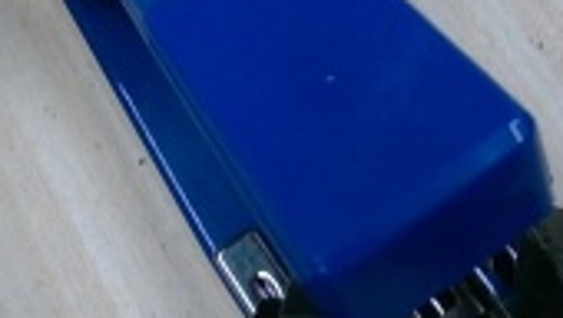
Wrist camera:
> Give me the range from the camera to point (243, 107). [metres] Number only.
0.084
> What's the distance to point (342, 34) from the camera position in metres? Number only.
0.087
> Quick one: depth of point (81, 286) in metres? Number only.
0.154
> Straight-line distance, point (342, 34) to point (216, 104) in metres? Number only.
0.017
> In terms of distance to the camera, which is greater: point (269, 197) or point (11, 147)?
point (11, 147)
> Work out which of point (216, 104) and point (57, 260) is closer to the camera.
point (216, 104)
